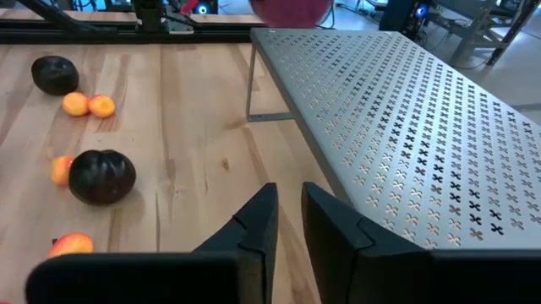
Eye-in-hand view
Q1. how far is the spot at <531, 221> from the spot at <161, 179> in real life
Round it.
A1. Best guess: 33 cm.

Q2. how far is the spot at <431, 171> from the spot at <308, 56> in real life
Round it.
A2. Best guess: 18 cm.

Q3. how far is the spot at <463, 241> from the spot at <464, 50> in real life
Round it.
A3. Best guess: 336 cm.

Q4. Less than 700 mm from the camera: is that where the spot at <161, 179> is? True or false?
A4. true

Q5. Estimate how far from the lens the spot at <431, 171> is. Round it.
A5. It's 19 cm away.

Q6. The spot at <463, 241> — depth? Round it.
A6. Maybe 15 cm.

